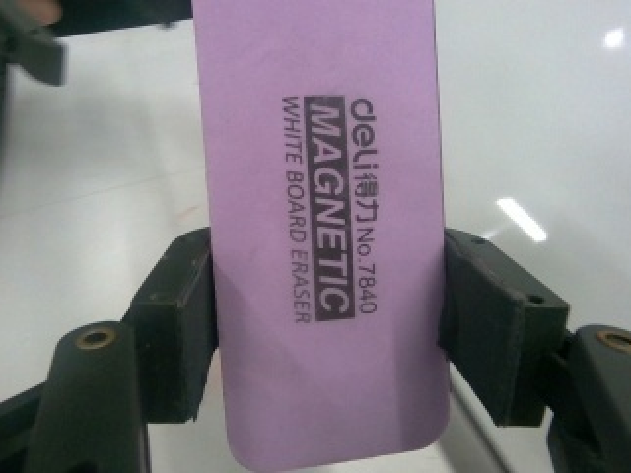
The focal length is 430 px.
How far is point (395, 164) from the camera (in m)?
0.09
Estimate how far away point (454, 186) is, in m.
0.29
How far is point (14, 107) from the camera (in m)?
0.35
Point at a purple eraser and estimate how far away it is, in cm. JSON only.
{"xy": [320, 83], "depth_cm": 8.8}
